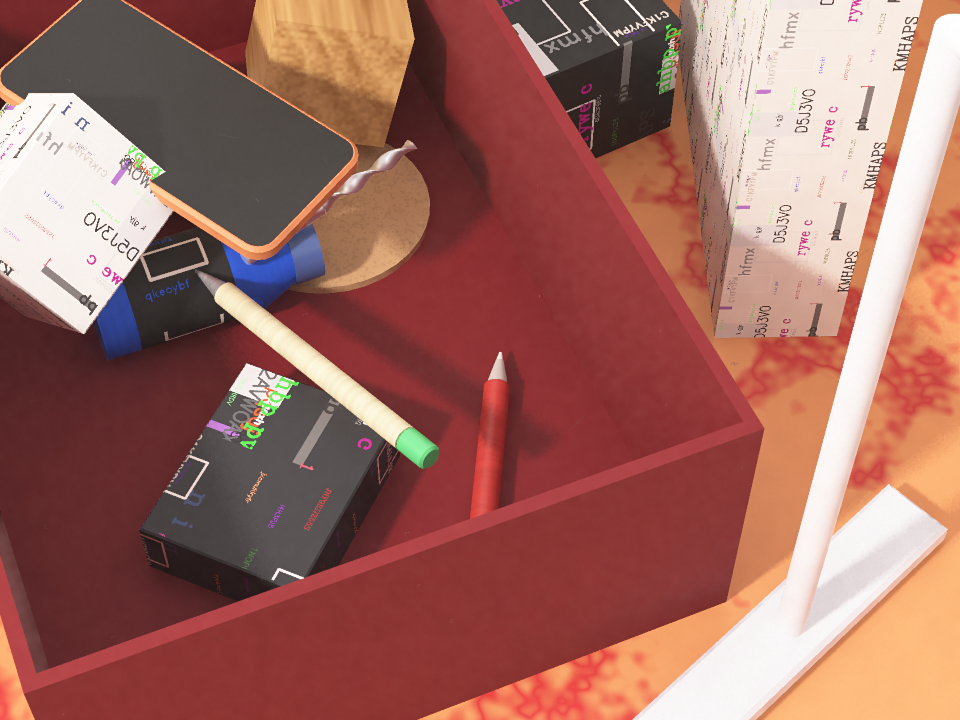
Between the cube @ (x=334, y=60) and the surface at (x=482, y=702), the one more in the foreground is the surface at (x=482, y=702).
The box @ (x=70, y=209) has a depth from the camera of seventy-one centimetres.
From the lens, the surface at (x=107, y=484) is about seventy-six centimetres away.
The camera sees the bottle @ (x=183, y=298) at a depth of seventy-seven centimetres.
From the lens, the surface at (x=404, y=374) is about seventy-nine centimetres away.
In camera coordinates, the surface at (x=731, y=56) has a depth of seventy-four centimetres.
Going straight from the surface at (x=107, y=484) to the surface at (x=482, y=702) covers eighteen centimetres.
